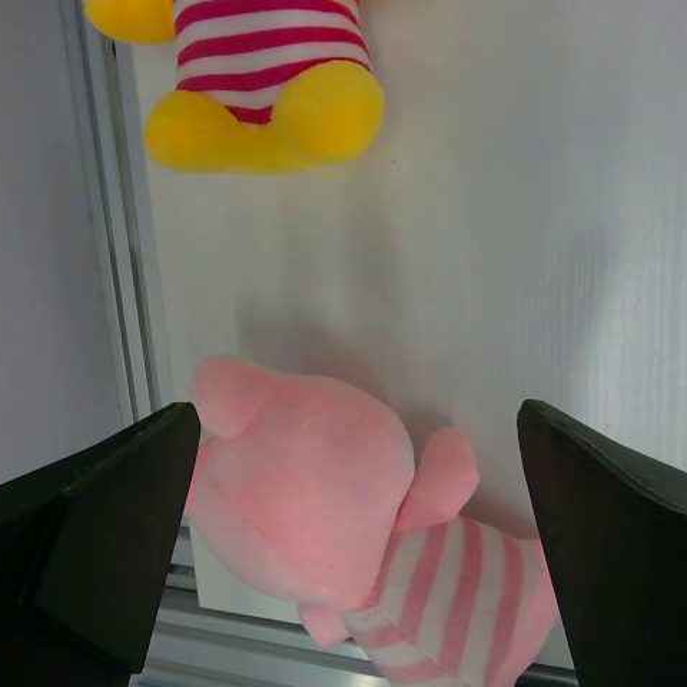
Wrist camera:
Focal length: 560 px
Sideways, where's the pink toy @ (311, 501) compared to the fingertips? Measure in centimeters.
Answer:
Something like 1.7 centimeters left.
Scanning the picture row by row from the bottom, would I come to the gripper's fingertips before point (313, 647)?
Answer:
No.
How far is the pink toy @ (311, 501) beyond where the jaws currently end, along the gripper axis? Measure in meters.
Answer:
0.013 meters or so.
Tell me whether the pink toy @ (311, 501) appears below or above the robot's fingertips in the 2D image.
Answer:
In the 2D image, the pink toy @ (311, 501) is below the robot's fingertips.
